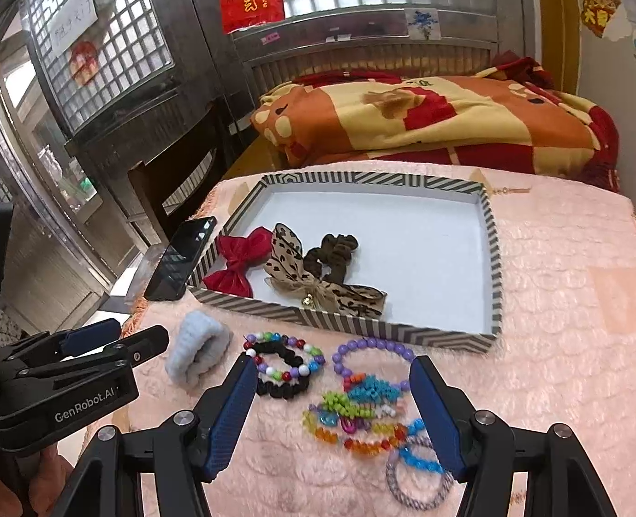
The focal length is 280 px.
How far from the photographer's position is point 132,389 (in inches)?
4.07

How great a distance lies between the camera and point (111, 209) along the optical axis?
41.79 inches

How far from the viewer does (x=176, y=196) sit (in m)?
0.55

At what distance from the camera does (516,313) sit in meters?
0.23

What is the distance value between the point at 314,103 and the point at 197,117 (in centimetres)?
49.6

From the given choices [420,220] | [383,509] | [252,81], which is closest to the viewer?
[383,509]

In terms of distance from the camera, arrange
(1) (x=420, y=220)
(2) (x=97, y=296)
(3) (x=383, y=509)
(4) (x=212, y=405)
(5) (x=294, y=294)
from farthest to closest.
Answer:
(2) (x=97, y=296) → (1) (x=420, y=220) → (5) (x=294, y=294) → (3) (x=383, y=509) → (4) (x=212, y=405)

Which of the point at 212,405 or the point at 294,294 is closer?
the point at 212,405

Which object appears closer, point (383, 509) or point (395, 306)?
point (383, 509)

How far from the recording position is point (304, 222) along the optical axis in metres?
0.38

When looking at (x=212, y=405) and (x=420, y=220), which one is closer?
(x=212, y=405)

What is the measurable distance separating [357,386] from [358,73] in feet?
2.11

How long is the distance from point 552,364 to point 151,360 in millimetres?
433

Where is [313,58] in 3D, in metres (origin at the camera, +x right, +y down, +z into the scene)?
(-0.016, -0.497, 0.577)

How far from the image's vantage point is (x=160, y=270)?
0.38 m

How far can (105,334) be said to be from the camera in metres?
0.17

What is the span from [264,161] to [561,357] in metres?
0.60

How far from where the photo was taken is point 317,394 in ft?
0.74

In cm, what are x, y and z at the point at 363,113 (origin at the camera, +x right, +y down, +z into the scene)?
(6.5, -21.8, 38.3)

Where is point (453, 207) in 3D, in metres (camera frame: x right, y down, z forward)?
(0.179, -0.072, 0.346)

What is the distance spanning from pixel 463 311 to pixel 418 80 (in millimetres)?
469

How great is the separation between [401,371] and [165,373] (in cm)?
25.2

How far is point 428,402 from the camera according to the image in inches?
3.32
